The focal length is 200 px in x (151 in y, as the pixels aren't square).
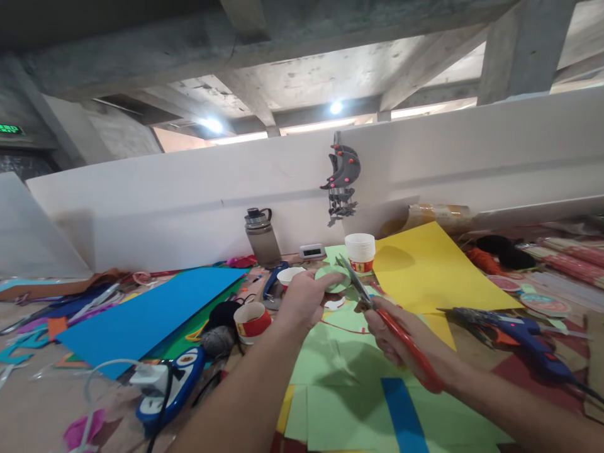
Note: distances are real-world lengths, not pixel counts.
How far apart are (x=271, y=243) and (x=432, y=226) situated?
452mm

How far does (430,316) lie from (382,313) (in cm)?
20.0

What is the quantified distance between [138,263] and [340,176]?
789 mm

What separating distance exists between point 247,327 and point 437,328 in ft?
1.06

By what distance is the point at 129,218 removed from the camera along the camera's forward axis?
661 mm

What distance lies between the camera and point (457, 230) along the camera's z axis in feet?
1.95

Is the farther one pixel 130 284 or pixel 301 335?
pixel 130 284

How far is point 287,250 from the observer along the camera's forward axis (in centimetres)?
70.0

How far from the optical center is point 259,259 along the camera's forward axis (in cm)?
65.8

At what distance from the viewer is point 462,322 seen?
342mm

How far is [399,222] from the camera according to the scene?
643 mm

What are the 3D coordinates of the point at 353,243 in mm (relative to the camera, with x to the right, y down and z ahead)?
(126, 53, 488)

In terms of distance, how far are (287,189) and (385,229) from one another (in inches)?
14.43

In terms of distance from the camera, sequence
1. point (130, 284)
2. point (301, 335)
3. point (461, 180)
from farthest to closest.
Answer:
1. point (130, 284)
2. point (461, 180)
3. point (301, 335)

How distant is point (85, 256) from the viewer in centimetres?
70.8

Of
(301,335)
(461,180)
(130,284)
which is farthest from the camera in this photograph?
(130,284)

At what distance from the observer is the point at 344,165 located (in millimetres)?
455

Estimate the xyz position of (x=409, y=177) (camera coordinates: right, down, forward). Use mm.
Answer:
(295, -178, 547)

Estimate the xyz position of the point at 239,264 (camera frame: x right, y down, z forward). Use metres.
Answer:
(-0.209, 0.168, 0.666)

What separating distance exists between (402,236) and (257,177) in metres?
0.47

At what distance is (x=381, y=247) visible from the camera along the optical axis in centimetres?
55.7

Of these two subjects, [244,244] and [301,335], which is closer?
[301,335]
